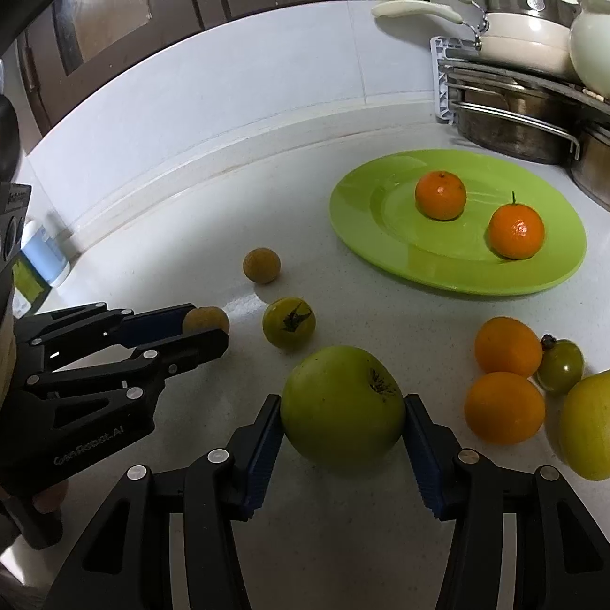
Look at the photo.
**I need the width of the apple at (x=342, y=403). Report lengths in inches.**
1.8

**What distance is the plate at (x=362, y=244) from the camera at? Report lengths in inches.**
7.3

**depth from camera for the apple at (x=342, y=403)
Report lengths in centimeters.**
9.0

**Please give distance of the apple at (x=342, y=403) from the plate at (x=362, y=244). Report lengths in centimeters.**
12.4

